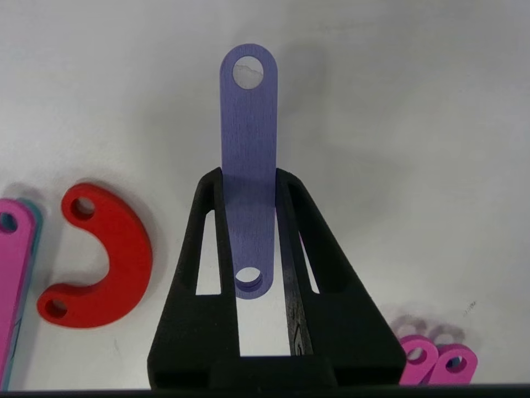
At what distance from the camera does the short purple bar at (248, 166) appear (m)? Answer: Roughly 0.123 meters from the viewpoint.
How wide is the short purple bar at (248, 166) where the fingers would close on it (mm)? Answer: Something like 19 millimeters.
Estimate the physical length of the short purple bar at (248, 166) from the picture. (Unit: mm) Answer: Somewhere around 91 millimeters.
